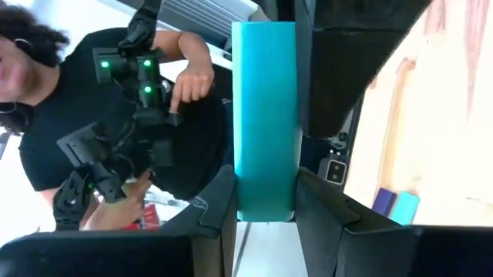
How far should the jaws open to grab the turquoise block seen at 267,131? 22 mm
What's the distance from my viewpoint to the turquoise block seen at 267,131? 89 mm
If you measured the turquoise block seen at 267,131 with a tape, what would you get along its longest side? 74 mm
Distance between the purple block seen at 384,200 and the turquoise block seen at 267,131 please 400 mm
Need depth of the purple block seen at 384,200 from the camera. 406 mm
